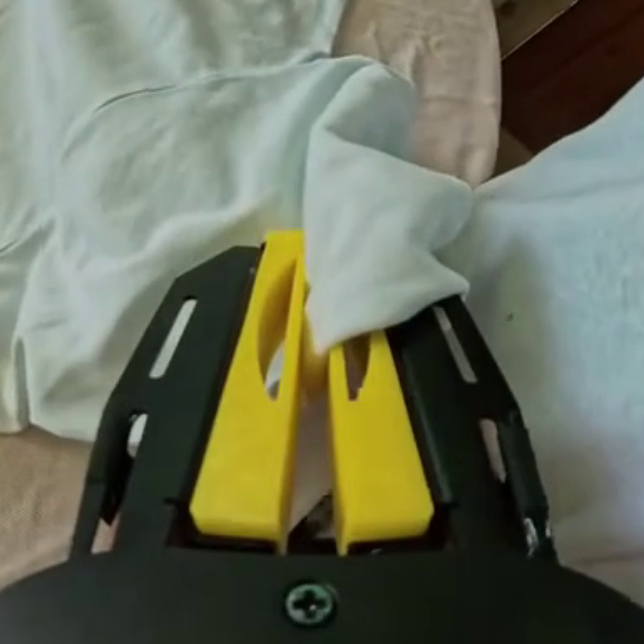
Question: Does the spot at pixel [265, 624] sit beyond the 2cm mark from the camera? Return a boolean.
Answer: true

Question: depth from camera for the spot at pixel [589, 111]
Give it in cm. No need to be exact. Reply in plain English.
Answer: Relative to the camera, the spot at pixel [589, 111] sits at a depth of 121cm.

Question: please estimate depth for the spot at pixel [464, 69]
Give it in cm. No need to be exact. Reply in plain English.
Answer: Relative to the camera, the spot at pixel [464, 69] sits at a depth of 36cm.

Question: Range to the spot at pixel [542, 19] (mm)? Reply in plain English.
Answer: The spot at pixel [542, 19] lies at roughly 1025mm from the camera.

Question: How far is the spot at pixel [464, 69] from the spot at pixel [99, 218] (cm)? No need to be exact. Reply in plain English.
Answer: A string stretched from the spot at pixel [464, 69] to the spot at pixel [99, 218] would measure 32cm.

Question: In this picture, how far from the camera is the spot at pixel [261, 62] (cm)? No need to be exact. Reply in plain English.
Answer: The camera sees the spot at pixel [261, 62] at a depth of 27cm.

